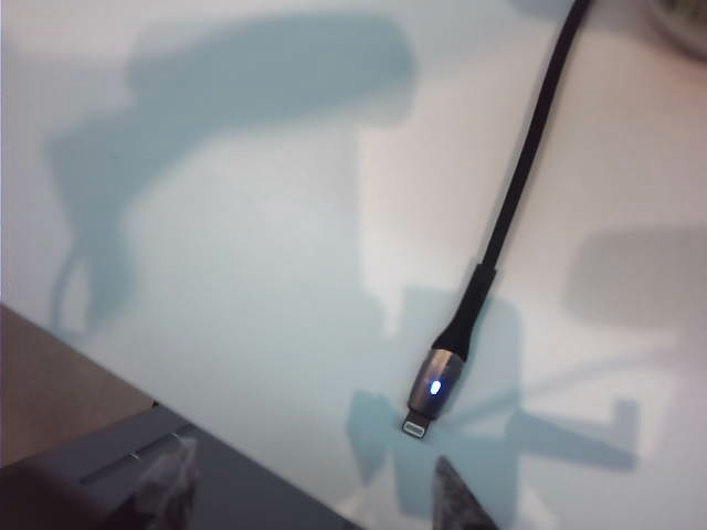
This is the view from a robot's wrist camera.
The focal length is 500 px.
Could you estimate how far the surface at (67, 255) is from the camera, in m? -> 0.166 meters
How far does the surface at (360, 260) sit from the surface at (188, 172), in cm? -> 6.1 centimeters
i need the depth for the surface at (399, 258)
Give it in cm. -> 14.1 centimeters
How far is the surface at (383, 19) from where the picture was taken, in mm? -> 140 millimeters
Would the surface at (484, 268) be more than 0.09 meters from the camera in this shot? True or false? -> True
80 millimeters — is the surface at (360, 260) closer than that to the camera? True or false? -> False
